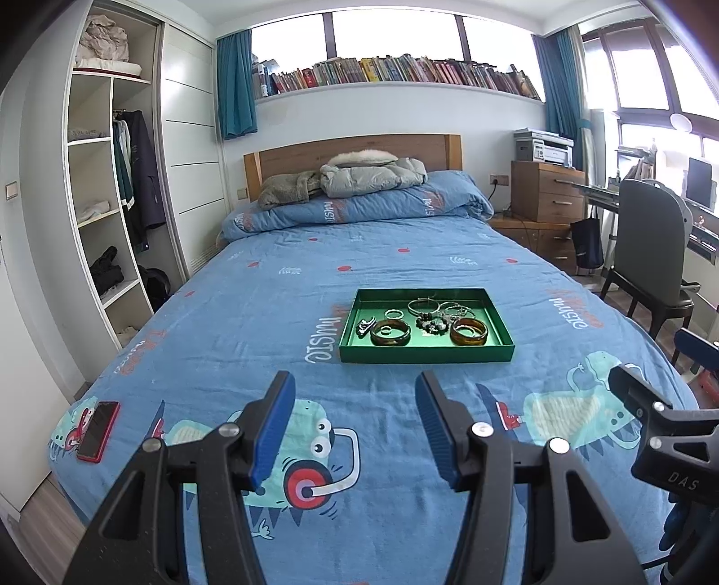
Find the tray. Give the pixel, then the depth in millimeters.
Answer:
(427, 353), 436 millimeters

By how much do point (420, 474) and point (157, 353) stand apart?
634mm

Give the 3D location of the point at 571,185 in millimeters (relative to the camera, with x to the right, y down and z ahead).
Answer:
(1448, -791, 1303)

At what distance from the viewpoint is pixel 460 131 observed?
165.7cm

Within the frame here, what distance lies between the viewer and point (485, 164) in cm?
176.7

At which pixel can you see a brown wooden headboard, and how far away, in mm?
[288, 155], 1732 mm

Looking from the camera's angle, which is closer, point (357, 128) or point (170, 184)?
point (170, 184)

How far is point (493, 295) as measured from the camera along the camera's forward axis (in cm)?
63.6

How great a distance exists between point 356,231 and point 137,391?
111.0 centimetres

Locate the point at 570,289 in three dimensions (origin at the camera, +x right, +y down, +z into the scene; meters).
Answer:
(0.627, -0.041, 0.626)

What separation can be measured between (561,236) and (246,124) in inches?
95.83

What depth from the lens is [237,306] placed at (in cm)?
70.4

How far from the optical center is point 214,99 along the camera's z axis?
1499mm

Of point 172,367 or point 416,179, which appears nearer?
point 172,367

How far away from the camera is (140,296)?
111.5 cm

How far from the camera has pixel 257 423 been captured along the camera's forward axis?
0.082 metres

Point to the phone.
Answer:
(98,431)

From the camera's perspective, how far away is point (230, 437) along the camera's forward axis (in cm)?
7.3

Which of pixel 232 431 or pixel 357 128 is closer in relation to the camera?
pixel 232 431

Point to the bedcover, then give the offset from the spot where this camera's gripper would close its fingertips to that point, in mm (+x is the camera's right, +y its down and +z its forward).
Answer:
(279, 288), offset (-221, -77, 645)

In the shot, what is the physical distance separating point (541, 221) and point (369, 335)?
5.798 ft

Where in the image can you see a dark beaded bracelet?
[430, 323]
